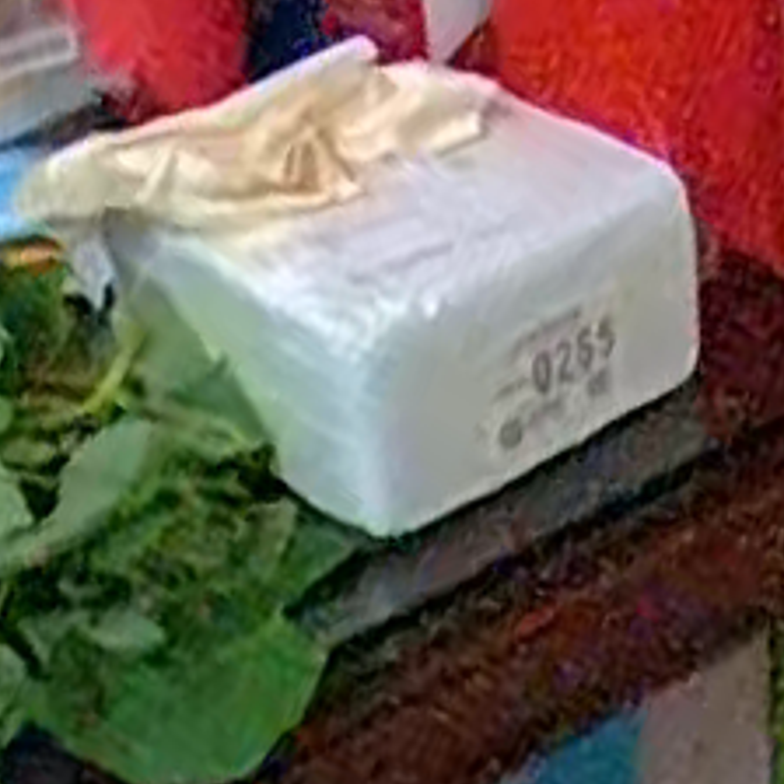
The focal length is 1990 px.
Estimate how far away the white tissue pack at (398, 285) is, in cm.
65.9
